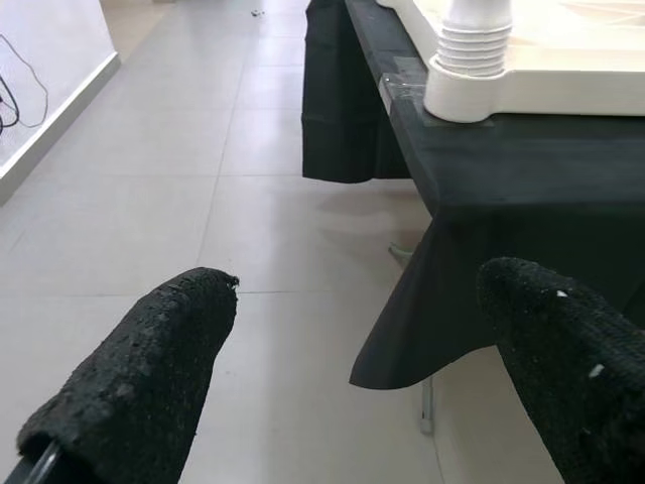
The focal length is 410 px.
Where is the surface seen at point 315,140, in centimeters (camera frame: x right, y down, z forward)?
(-2.9, -28.1, 112.7)

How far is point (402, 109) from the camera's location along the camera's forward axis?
33.4 centimetres

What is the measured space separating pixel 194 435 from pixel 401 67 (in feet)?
1.28

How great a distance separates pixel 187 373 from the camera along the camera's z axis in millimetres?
73

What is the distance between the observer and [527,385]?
0.270 ft

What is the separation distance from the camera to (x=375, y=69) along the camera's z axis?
1.338ft

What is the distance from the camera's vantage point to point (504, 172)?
10.81 inches

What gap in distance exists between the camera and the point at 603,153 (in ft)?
0.94

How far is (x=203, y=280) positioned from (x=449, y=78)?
0.27m

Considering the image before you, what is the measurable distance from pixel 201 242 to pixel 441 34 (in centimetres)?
101.2

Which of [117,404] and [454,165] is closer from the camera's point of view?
[117,404]

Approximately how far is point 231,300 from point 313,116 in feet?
3.41

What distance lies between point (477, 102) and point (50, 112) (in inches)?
68.53

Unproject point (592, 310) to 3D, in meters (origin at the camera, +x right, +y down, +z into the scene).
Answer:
(0.046, 0.012, 0.071)

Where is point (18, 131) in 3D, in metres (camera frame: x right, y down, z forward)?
(-1.036, -0.374, 1.366)

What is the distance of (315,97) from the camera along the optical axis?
1.04m

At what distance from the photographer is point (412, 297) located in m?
0.29

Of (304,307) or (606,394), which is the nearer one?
(606,394)

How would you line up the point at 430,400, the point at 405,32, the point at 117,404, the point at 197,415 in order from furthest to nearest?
the point at 430,400 → the point at 405,32 → the point at 197,415 → the point at 117,404

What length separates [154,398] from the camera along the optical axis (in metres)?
0.06

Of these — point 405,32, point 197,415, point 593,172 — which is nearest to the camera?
point 197,415

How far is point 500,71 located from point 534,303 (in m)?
0.26

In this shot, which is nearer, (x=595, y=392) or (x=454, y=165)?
(x=595, y=392)
